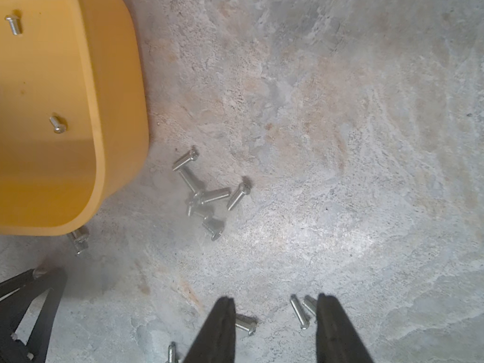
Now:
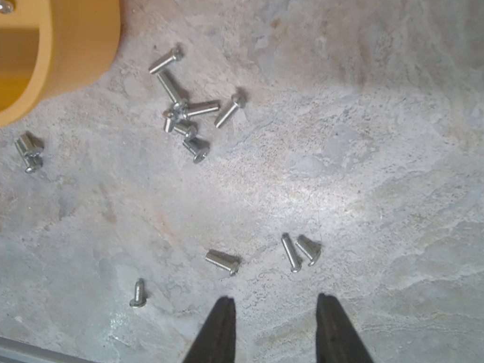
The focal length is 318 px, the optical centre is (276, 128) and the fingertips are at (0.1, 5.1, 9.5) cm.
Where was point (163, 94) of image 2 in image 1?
[184, 185]
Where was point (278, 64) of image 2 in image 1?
[274, 157]
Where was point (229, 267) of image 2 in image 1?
[247, 327]
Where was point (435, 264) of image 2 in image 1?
[424, 315]
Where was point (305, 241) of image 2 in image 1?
[310, 300]
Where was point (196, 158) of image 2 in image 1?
[213, 236]
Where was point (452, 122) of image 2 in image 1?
[419, 194]
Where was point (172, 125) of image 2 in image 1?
[192, 210]
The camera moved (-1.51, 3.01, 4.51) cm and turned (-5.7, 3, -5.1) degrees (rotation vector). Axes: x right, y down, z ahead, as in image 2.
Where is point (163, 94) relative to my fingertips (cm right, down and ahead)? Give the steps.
Same point in image 1: (184, 185)
Lens distortion: small, but non-square pixels can throw off triangulation
Estimated depth ≈ 20.0 cm
Right of the camera = (x − centre x) × depth / focal length = (163 − 276) × 20.0 / 318 = -7.1 cm
Down from the camera = (y − centre y) × depth / focal length = (94 − 128) × 20.0 / 318 = -2.1 cm
Offset = (right, down, depth) − fingertips = (-7.1, -2.1, 20.0) − (0.1, 5.1, 9.5) = (-7.2, -7.2, 10.5) cm
Between the fingers? no
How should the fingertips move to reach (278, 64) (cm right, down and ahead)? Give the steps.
Same point in image 1: (274, 157)
Lens distortion: small, but non-square pixels can throw off triangulation
Estimated depth ≈ 18.1 cm
Right of the camera ≈ 0.1 cm
Down from the camera ≈ -3.4 cm
Offset = (right, down, depth) − fingertips = (0.1, -3.4, 18.1) − (0.1, 5.1, 9.5) = (0.0, -8.5, 8.6) cm
Between the fingers? no
